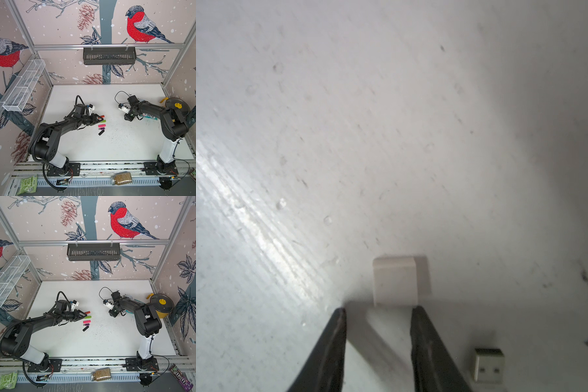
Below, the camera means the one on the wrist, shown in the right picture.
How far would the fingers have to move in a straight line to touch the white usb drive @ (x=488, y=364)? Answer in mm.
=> 49 mm
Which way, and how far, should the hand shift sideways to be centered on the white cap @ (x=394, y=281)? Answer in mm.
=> 6 mm right
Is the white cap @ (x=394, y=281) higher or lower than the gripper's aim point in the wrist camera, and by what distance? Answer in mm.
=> 17 mm up
